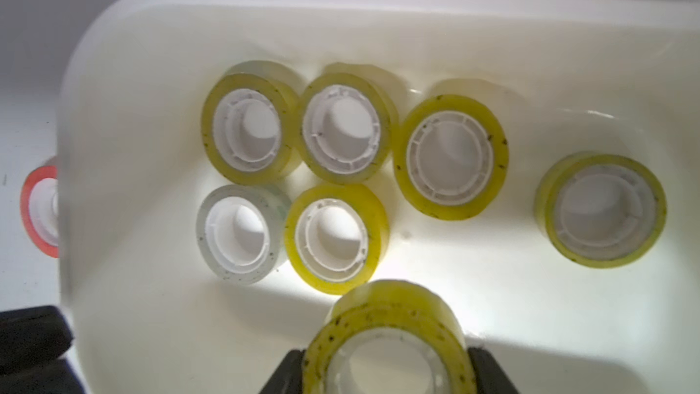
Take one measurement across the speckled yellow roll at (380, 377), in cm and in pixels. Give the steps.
Real size ≈ 4.0 cm
Opposite edges: (303, 377), (474, 377)
Apparent size = 474 - 303 = 171 px
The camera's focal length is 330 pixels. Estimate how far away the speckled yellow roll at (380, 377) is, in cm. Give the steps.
Distance = focal length × real size / apparent size = 330 × 4.0 / 171 = 7.7 cm
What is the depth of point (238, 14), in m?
0.12
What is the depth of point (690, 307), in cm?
14.0
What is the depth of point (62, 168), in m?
0.12
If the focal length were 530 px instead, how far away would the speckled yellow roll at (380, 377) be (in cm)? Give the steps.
Distance = focal length × real size / apparent size = 530 × 4.0 / 171 = 12.4 cm
